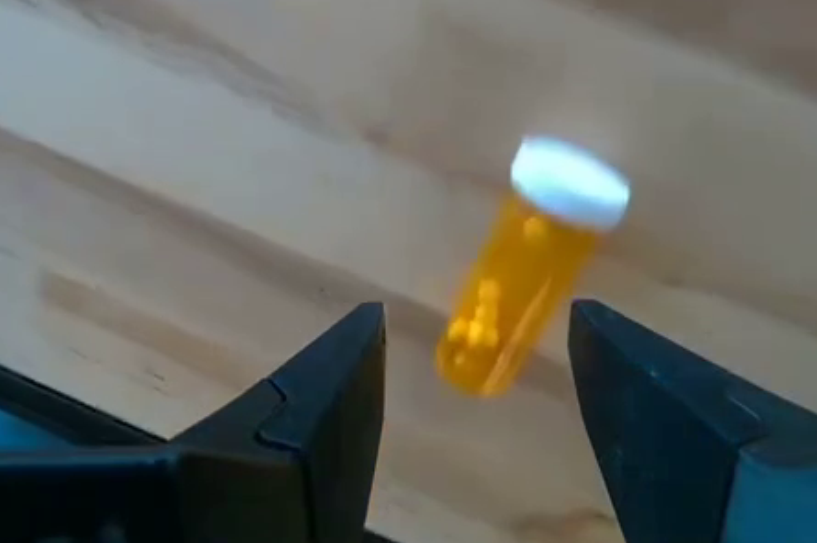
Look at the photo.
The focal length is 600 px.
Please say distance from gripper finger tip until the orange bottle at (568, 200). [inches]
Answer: That's about 2.0 inches.
